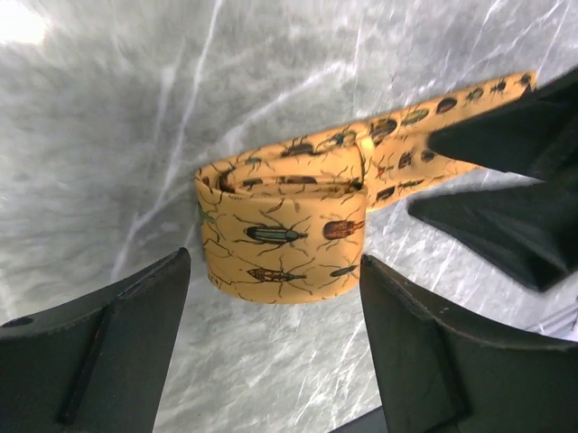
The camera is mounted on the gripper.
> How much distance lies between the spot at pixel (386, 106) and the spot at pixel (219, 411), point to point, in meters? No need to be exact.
0.24
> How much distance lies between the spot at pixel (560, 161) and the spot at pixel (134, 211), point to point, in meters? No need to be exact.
0.24
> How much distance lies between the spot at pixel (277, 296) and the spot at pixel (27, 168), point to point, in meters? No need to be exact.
0.12
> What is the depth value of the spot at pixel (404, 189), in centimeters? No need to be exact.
27
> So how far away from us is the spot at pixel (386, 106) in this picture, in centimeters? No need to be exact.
24
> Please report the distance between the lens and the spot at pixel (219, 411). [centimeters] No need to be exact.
24
